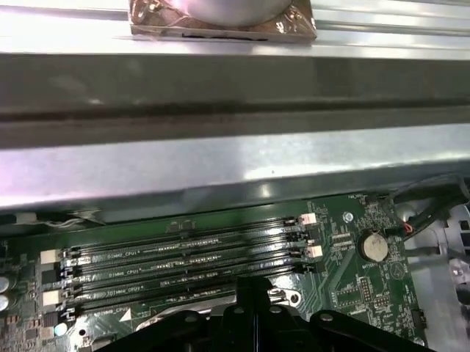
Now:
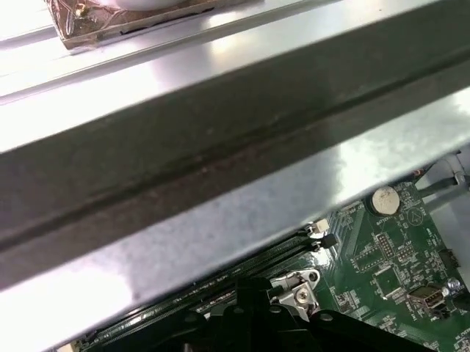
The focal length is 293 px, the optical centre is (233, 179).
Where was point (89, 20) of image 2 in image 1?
[160, 16]
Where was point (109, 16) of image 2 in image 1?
[178, 18]
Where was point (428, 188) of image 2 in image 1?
[414, 250]
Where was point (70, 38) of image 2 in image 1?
[138, 25]
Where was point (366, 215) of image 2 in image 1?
[355, 256]
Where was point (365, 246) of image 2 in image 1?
[347, 284]
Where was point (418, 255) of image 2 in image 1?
[393, 307]
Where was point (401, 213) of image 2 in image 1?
[386, 263]
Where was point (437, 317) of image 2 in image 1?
out of view
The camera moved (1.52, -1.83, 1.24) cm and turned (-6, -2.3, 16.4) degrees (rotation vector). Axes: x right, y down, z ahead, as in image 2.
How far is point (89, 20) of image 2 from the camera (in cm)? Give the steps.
Match in image 1: (160, 16)
Lens distortion: small
With the camera's turn undone = (160, 16) rotated by (6, 2.3, -16.4) degrees = (119, 4)
Shift in x = 119 - 89 = 30 px
Pixels from centre = 119 - 233 = -114 px
Depth = (focal length * move right - pixels from centre * move ahead) / shift = (293 * 1.52 - (-114) * 1.24) / 30 = (445.36 - (-141.36)) / 30 = 586.72 / 30 = 19.6 cm
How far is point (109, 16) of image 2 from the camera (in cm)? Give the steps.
Match in image 1: (178, 18)
Lens distortion: small
With the camera's turn undone = (178, 18) rotated by (6, 2.3, -16.4) degrees = (137, 0)
Shift in x = 137 - 109 = 28 px
Pixels from centre = 137 - 233 = -96 px
Depth = (focal length * move right - pixels from centre * move ahead) / shift = (293 * 1.52 - (-96) * 1.24) / 28 = (445.36 - (-119.04)) / 28 = 564.4 / 28 = 20.2 cm
